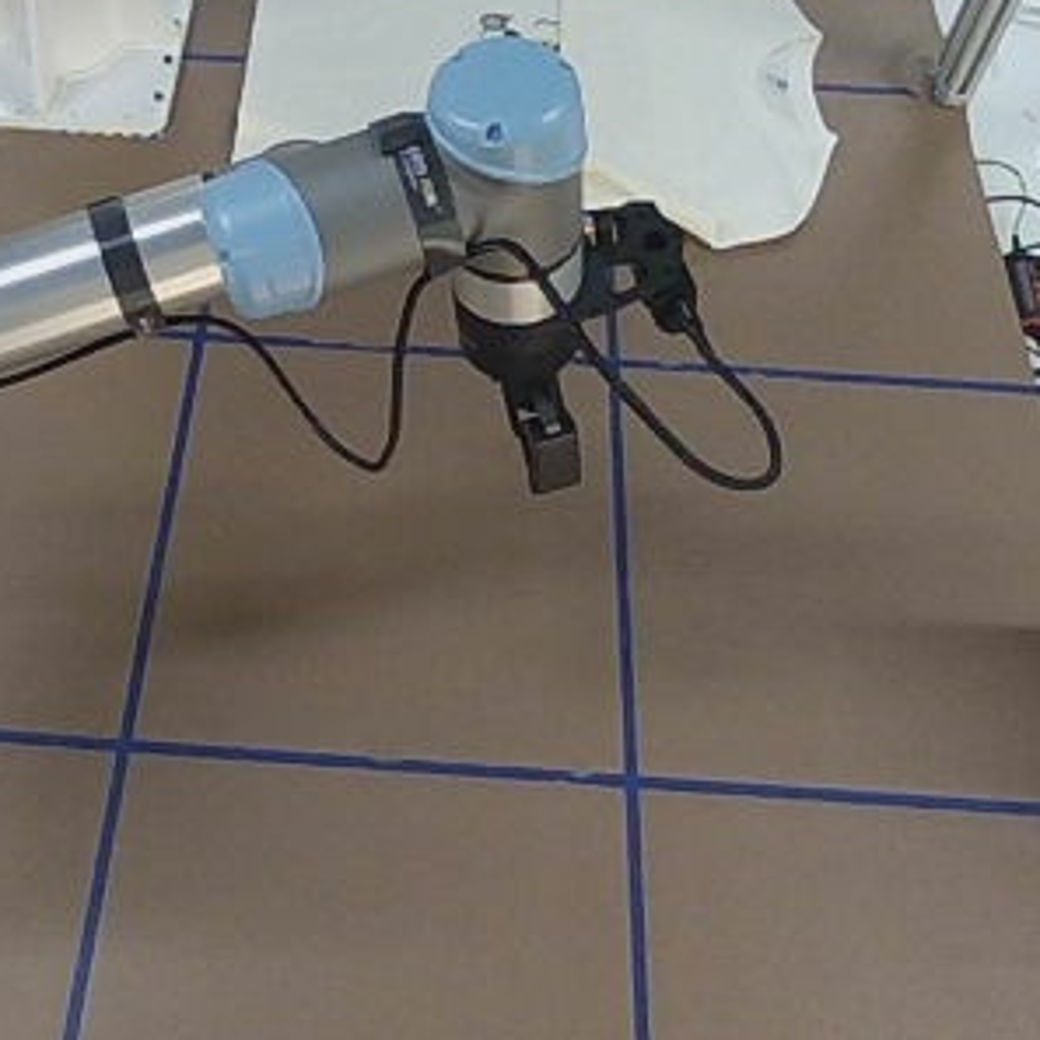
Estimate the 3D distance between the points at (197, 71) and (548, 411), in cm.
84.4
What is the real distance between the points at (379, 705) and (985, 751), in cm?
48.0
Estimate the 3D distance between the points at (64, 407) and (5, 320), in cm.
48.4
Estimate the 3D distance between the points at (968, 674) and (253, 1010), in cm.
62.2
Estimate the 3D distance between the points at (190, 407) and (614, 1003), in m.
0.609
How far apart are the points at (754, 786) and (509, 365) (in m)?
0.463
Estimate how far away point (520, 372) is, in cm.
75.5
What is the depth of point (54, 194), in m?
1.362
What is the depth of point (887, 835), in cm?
98.1
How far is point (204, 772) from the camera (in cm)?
100.9
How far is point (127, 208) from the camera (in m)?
0.745
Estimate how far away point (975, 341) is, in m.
1.249
